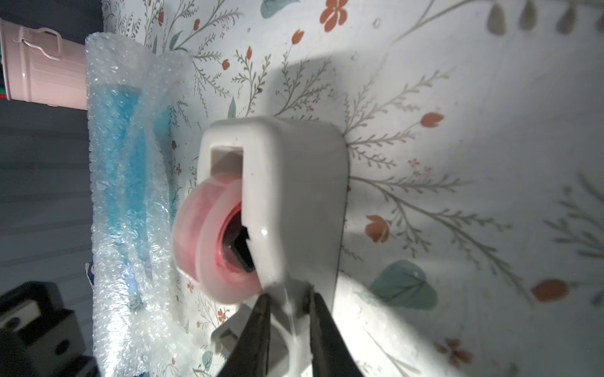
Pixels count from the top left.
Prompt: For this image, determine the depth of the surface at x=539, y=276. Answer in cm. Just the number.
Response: 6.6

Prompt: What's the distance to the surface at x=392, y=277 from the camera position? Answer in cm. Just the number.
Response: 9.4

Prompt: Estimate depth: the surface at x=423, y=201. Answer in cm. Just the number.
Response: 8.4

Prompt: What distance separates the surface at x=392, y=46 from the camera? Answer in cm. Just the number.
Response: 8.8

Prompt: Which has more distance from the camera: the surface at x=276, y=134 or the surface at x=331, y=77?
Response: surface at x=331, y=77

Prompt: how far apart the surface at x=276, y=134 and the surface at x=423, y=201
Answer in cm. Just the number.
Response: 6.3

